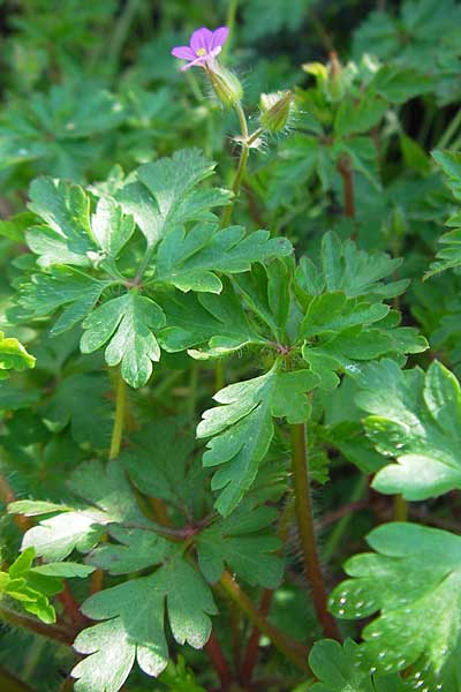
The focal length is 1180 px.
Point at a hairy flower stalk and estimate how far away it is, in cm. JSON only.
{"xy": [309, 529], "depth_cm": 21.9}
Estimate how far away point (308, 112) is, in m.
0.266
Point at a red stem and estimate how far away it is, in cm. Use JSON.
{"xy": [347, 186], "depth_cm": 27.9}
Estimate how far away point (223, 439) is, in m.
0.199
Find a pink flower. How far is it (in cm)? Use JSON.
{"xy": [202, 47], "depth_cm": 22.9}
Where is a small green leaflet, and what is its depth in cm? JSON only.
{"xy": [250, 427], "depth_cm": 20.0}
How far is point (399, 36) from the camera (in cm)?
32.9
